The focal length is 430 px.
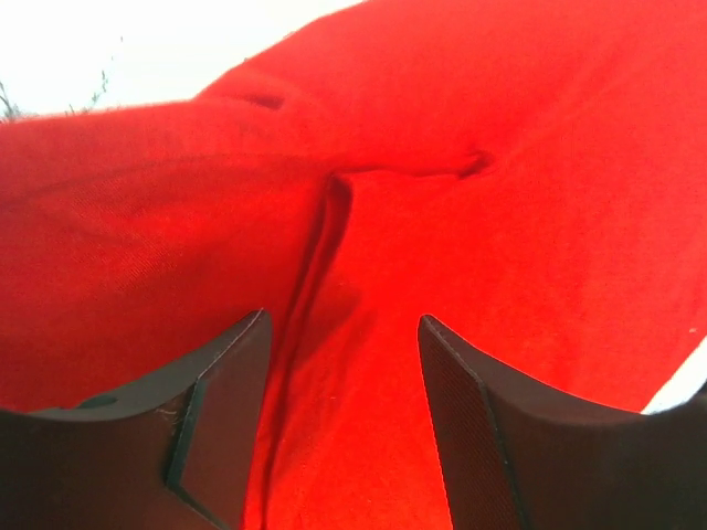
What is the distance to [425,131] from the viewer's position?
165 millimetres

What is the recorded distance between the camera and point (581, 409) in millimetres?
68

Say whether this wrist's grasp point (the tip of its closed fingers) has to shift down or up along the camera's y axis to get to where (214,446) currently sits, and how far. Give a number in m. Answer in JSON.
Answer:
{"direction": "down", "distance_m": 0.019}

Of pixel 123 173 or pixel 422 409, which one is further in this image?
pixel 422 409

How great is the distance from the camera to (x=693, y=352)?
391mm

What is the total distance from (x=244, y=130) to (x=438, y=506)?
0.22 m

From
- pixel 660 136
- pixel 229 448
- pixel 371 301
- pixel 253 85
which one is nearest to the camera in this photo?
pixel 229 448

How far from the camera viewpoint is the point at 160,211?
0.12 meters

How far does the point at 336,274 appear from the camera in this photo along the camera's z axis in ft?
0.52

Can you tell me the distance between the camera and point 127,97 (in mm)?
118

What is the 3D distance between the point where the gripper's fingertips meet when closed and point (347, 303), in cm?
1.9

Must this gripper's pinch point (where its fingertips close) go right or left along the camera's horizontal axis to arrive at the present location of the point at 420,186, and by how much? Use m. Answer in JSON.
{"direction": "right", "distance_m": 0.031}

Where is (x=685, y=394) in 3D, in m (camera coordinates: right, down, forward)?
(0.329, 0.122, 0.414)

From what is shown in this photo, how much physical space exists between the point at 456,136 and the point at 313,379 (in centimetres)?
11.3

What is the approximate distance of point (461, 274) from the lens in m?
0.20

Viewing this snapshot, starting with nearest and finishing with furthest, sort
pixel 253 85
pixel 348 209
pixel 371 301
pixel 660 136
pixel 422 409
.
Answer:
pixel 253 85 → pixel 348 209 → pixel 371 301 → pixel 422 409 → pixel 660 136

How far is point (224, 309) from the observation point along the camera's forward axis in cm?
14.6

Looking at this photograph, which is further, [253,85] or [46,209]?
[253,85]

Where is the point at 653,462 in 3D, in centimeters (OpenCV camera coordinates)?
(2.8, 1.7, 3.9)

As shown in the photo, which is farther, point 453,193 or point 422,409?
point 422,409

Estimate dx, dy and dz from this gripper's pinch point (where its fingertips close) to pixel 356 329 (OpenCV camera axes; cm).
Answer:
(0.6, 0.7, 2.7)

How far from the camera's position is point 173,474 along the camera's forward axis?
68 millimetres

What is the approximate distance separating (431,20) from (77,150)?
127 mm

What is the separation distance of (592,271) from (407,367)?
143 mm

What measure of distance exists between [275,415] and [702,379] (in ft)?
1.52

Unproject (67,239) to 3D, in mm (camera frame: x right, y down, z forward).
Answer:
(-69, -7, 107)
